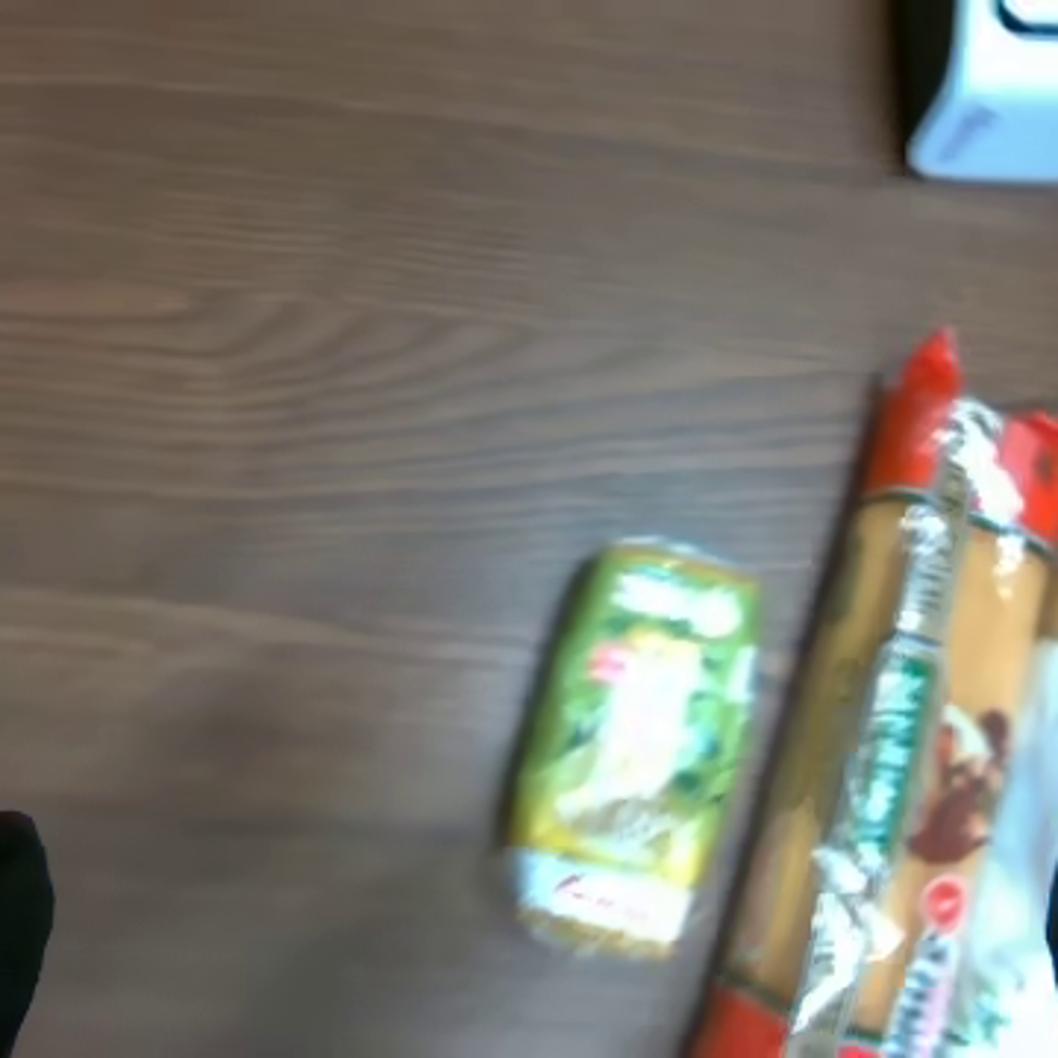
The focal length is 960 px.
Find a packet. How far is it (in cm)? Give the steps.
Position in the image: (839, 959)
Opposite edges: (801, 689), (1010, 749)
Size in pixels = sqrt((1010 - 801)**2 + (749 - 689)**2) = 217 px
Actual size ~ 7.4 cm
Distance = focal length * actual size / size in pixels = 960 * 7.4 / 217 = 32.7 cm
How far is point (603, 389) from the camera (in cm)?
38.2
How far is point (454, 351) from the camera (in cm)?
38.0
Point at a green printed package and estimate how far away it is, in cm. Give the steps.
Position in the image: (642, 709)
Opposite edges: (579, 944), (687, 550)
Size in pixels = sqrt((687 - 579)**2 + (944 - 550)**2) = 409 px
Actual size ~ 13.5 cm
Distance = focal length * actual size / size in pixels = 960 * 13.5 / 409 = 31.7 cm
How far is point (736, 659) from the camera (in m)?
0.328
